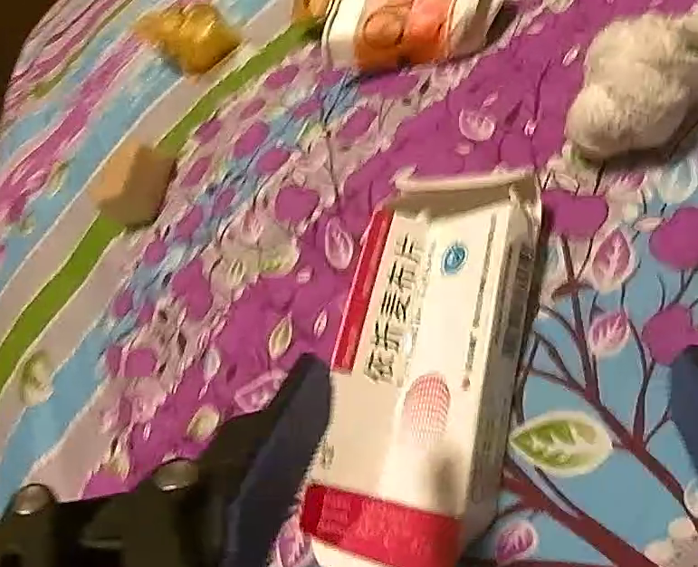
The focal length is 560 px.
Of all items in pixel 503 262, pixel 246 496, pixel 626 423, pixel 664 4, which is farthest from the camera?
pixel 664 4

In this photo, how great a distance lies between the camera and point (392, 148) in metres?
0.248

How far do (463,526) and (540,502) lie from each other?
0.024m

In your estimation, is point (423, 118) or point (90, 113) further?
point (90, 113)

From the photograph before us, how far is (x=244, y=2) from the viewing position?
430 millimetres

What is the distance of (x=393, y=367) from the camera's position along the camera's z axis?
0.170 metres

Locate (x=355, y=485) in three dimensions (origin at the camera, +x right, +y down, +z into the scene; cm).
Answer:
(-0.1, 6.1, 16.2)

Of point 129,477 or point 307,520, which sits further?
point 129,477

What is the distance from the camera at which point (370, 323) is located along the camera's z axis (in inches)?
7.14

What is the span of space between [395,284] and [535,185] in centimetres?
5.8

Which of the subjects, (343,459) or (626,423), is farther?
(343,459)

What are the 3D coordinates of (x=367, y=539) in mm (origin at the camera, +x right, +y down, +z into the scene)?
(1, 76, 153)

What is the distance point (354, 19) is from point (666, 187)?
0.605 ft

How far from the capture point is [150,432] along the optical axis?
0.256 meters

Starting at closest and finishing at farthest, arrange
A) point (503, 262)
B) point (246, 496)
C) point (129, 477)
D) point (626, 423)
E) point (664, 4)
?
1. point (246, 496)
2. point (626, 423)
3. point (503, 262)
4. point (664, 4)
5. point (129, 477)

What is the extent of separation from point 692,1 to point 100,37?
2.267 feet

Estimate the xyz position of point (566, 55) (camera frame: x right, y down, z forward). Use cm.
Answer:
(9.4, -10.2, 21.9)

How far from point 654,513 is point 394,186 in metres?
0.165

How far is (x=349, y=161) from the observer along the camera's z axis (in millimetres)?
260

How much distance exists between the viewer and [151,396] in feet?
0.876

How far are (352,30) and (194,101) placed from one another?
0.159 meters

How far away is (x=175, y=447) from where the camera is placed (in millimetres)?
242

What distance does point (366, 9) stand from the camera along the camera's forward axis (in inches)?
10.48
